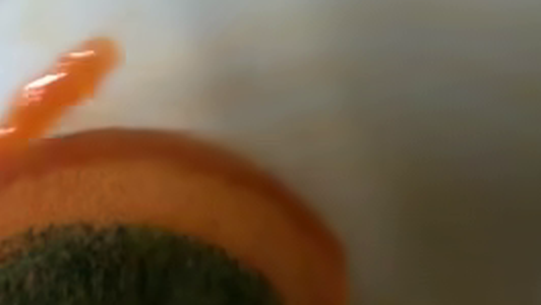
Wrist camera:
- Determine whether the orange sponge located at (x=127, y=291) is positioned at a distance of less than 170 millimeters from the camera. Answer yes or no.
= yes
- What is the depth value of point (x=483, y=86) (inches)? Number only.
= 3.7
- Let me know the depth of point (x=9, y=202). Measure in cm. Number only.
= 8.3
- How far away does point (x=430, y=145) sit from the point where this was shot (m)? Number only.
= 0.096
